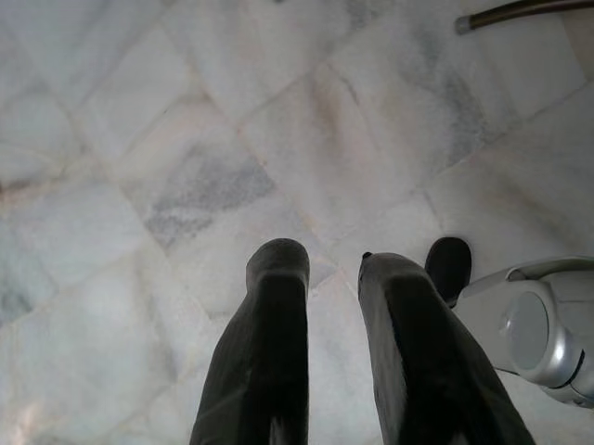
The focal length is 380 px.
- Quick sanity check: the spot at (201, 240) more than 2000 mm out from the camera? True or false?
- false
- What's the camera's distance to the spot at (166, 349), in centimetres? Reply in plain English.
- The spot at (166, 349) appears at a camera distance of 75.7 cm.
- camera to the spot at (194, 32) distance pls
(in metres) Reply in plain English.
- Relative to the camera, the spot at (194, 32) sits at a depth of 0.747 m.
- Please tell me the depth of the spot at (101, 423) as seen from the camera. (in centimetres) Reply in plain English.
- The spot at (101, 423) sits 78.8 cm from the camera.
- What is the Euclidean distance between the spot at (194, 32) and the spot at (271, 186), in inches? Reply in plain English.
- A string stretched from the spot at (194, 32) to the spot at (271, 186) would measure 13.7 in.
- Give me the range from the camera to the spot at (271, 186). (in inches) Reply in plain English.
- The spot at (271, 186) has a depth from the camera of 28.0 in.
